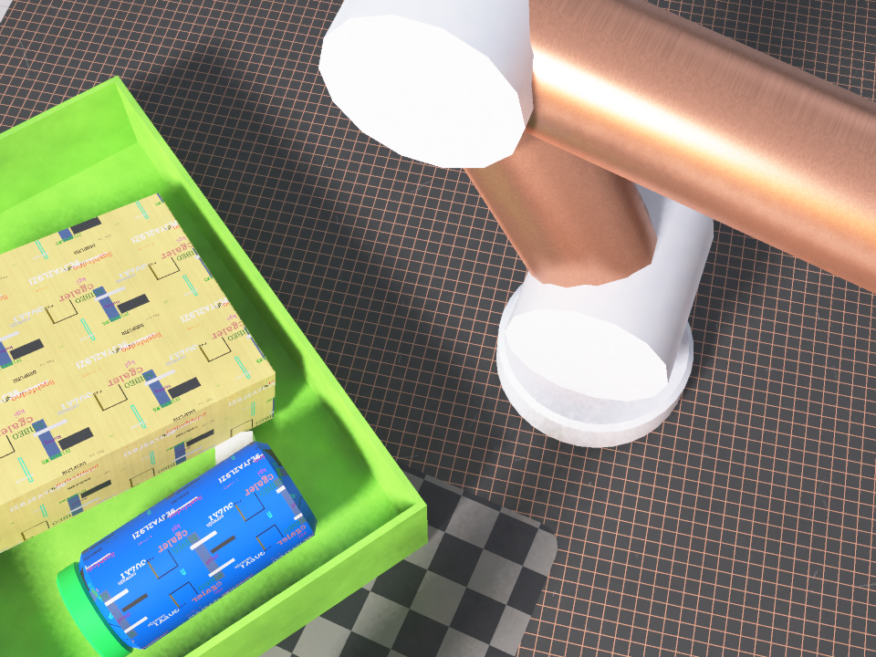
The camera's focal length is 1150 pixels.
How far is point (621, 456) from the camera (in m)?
0.78
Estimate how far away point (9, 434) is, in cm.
68.3
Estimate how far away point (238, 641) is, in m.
0.67
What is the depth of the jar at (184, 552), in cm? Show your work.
Physical size ≈ 14.7 cm
Edge pixels: (76, 624), (292, 481)
Size in pixels = √((292 - 76)² + (624 - 481)²) = 259 px
Depth = focal length × physical size / size in pixels = 1150 × 14.7 / 259 = 65.3 cm
